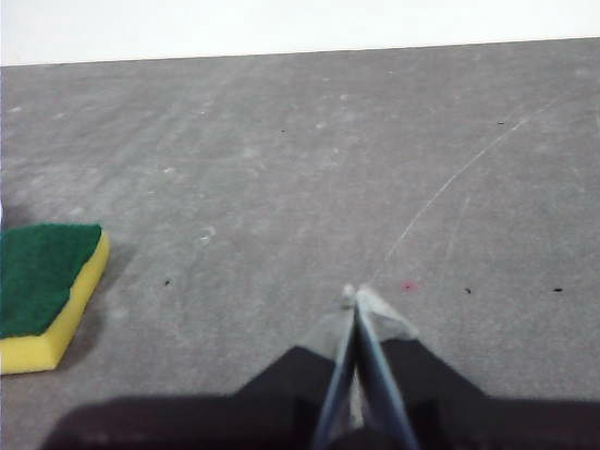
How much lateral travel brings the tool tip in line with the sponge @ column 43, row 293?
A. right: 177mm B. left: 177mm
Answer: B.
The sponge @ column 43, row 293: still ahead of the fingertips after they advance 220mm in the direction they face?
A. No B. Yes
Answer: A.
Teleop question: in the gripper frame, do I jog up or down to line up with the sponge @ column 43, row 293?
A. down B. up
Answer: A.
